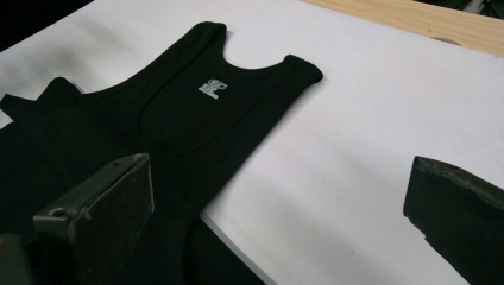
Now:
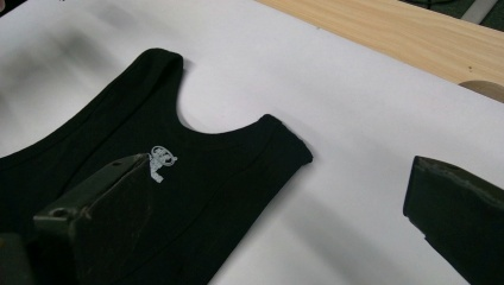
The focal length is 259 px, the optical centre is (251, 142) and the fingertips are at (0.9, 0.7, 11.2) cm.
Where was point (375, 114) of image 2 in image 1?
[365, 53]
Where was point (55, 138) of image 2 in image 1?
[132, 81]
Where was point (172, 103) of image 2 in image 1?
[220, 54]
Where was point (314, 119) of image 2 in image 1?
[322, 57]
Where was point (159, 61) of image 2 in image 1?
[208, 29]
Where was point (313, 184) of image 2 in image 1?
[319, 96]
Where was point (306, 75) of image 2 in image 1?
[315, 33]
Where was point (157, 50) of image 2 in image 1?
[206, 23]
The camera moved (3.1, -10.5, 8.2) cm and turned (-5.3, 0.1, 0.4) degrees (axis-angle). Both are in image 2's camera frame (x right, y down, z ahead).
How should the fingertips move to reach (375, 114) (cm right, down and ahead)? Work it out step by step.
In image 1: (365, 53)
Lens distortion: small
With the camera's turn undone = (365, 53) rotated by (5.3, -0.1, -0.4) degrees = (368, 24)
Parallax in y = 24 - 114 = -90 px
Pixels from centre = 24 - 142 = -118 px
Depth = (focal length · move down - pixels from centre · move ahead) / parallax = (259 · (-10.5) - (-118) · 8.2) / (-90) = (-2719.5 - (-967.6)) / (-90) = -1751.9 / (-90) = 19.5 cm
Right of the camera = (x - centre x) · depth / focal length = (375 - 251) · 19.5 / 259 = 9.3 cm
Down from the camera = (y - centre y) · depth / focal length = (114 - 142) · 19.5 / 259 = -2.1 cm
Offset = (right, down, depth) - fingertips = (9.3, -2.1, 19.5) - (0.9, 0.7, 11.2) = (8.4, -2.8, 8.3) cm
Would the fingertips close on that exact spot? no
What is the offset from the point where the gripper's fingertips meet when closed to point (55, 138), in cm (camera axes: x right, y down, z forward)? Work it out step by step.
In image 1: (132, 81)
Lens distortion: small
With the camera's turn undone = (132, 81) rotated by (5.3, -0.1, -0.4) degrees = (128, 56)
Parallax in y = 56 - 138 = -82 px
Pixels from centre = 56 - 142 = -86 px
Depth = (focal length · move down - pixels from centre · move ahead) / parallax = (259 · (-10.5) - (-86) · 8.2) / (-82) = (-2719.5 - (-705.2)) / (-82) = -2014.3 / (-82) = 24.6 cm
Right of the camera ≈ -18.8 cm
Down from the camera ≈ -0.4 cm
Offset = (right, down, depth) - fingertips = (-18.8, -0.4, 24.6) - (0.9, 0.7, 11.2) = (-19.7, -1.1, 13.4) cm
Would the fingertips close on that exact spot? no
